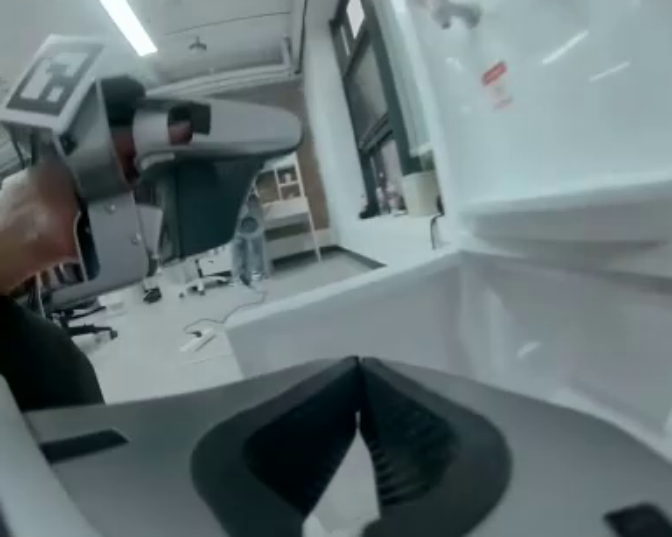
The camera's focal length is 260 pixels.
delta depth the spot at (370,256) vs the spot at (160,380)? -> 1049 mm
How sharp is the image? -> Soft and slightly blurry.
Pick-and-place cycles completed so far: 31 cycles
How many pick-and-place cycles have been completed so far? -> So far, 31 cycles have been completed.
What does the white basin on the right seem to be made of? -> It seems to be made of smooth, glossy white plastic.
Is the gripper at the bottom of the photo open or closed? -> Closed, with its tips touching.
